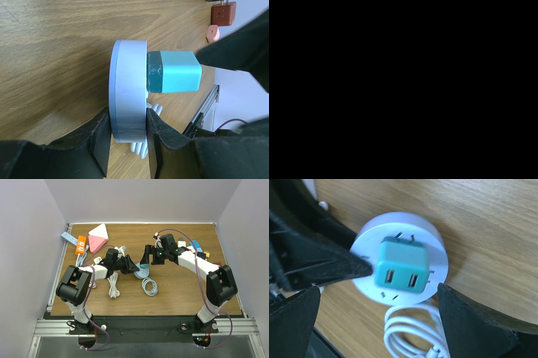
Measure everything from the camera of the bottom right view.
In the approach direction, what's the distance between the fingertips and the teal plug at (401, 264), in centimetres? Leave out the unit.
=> 1.7
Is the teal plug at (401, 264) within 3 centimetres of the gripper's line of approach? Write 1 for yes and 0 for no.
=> 1
